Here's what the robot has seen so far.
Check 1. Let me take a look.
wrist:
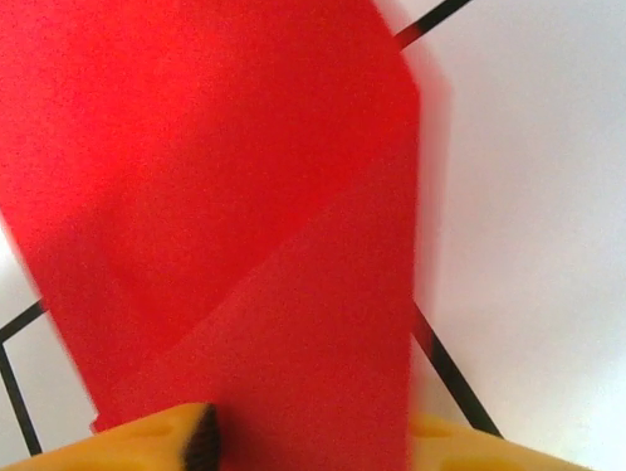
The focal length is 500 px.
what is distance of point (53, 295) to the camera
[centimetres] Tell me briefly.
Point (53, 295) sits about 12.7 cm away.

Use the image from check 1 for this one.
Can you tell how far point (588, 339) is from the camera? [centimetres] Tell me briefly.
The depth is 9.4 cm.

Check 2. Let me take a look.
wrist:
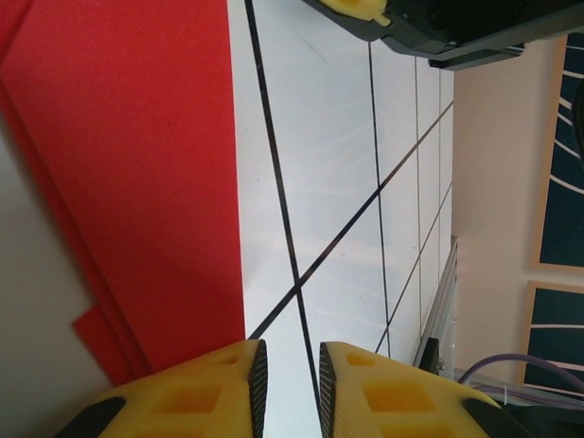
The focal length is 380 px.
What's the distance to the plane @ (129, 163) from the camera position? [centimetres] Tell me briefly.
Around 7.3 cm.

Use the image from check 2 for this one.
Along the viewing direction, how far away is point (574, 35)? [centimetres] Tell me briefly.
It's about 42.0 cm away.

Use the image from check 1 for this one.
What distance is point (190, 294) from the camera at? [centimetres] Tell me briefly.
About 11.4 cm from the camera.

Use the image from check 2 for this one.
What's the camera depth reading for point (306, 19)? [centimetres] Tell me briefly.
It's 13.1 cm away.

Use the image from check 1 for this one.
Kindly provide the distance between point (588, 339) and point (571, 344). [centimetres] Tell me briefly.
I get 0.3 cm.

